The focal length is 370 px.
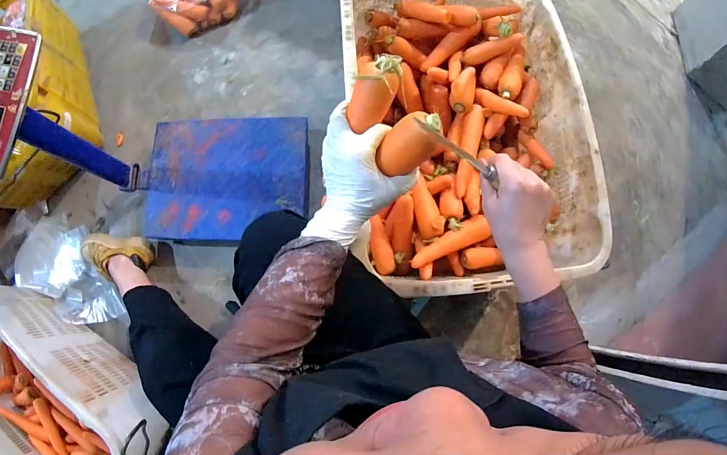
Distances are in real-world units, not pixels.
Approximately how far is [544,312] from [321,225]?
287 millimetres

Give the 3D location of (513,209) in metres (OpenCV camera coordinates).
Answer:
(0.170, -0.019, 0.399)

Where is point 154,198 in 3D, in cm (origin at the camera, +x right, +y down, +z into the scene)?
(-50.0, -6.4, 79.2)

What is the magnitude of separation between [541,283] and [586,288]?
64.3 centimetres

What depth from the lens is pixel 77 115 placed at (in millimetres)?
728

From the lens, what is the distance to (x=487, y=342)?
86.2 cm

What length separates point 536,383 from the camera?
0.254 m

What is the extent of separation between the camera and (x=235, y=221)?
2.633 ft

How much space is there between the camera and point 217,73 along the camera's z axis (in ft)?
3.010

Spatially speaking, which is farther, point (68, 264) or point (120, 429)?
point (68, 264)

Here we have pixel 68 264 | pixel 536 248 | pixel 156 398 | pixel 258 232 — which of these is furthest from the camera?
pixel 68 264

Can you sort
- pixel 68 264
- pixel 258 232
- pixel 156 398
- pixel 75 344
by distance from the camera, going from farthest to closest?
pixel 68 264
pixel 75 344
pixel 156 398
pixel 258 232

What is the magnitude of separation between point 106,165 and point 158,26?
0.575 m

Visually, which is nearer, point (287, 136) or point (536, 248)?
point (536, 248)

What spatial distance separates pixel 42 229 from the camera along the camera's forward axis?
2.490 ft

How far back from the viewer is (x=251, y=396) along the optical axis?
0.312 metres

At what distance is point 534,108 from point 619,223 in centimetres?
49.6

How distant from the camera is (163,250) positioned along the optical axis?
85.8 cm

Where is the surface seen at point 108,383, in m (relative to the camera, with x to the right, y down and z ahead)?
(-0.551, 0.356, 0.628)

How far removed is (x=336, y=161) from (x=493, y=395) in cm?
30.3

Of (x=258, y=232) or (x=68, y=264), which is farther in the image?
(x=68, y=264)

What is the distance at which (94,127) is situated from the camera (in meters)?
0.811

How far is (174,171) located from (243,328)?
1.903ft
